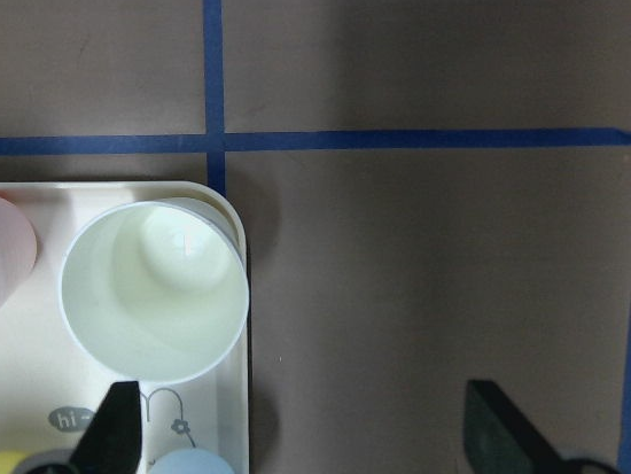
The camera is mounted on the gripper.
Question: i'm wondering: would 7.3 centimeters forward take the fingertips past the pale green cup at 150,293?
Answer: no

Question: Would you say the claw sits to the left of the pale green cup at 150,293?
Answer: no

